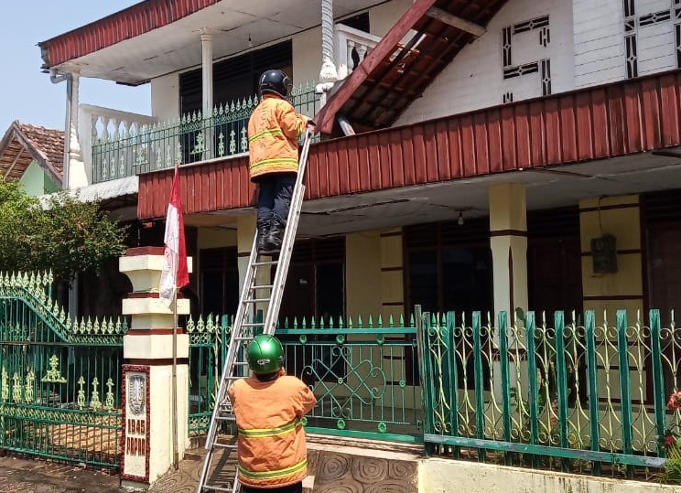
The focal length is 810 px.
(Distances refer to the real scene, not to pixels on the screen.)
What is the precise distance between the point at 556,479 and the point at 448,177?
2918 mm

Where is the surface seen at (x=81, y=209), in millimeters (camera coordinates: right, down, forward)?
(-3868, -546, 11968)

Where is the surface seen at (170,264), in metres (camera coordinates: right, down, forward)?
(-1.62, 0.17, 7.68)

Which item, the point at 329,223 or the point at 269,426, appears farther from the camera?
the point at 329,223

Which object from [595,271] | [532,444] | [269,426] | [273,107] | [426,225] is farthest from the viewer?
[426,225]

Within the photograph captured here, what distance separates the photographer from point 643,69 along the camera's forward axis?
8.21m

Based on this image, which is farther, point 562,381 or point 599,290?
point 599,290

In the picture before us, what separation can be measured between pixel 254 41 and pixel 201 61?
1094 mm

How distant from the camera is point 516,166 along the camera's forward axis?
23.3 feet

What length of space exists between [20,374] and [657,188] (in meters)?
7.52

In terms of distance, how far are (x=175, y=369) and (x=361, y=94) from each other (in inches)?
149

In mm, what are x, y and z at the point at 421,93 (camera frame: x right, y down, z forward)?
(988, -1867, 9841)

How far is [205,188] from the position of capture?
949 cm

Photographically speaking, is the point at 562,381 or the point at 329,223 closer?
the point at 562,381

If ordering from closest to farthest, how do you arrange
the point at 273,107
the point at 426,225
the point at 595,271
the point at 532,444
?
the point at 532,444, the point at 273,107, the point at 595,271, the point at 426,225

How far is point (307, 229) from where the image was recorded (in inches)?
442

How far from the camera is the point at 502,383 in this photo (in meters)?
6.27

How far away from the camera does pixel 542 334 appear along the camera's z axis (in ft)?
19.8

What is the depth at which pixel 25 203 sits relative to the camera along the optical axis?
13.0 m

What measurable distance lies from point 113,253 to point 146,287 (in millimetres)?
4336

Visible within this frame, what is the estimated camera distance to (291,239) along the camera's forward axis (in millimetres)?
7263

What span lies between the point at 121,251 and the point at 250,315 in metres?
5.15

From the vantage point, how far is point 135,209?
43.8ft
